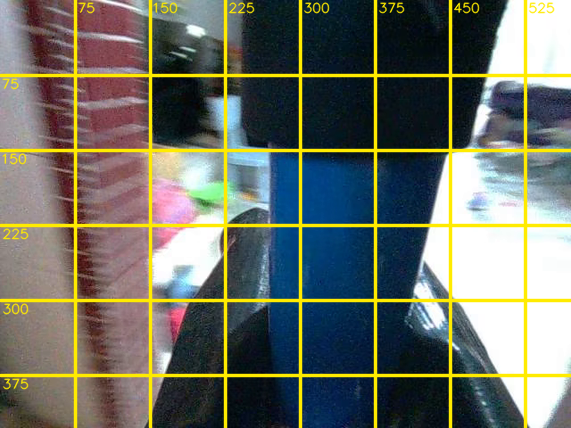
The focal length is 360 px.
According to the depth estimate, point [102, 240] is 65.3 cm from the camera.
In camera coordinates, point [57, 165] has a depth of 61.0 cm.
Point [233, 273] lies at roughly 6.6 cm from the camera.
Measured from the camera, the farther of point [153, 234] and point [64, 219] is point [153, 234].
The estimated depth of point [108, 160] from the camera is 63.7 cm.
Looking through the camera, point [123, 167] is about 68.0 cm away.
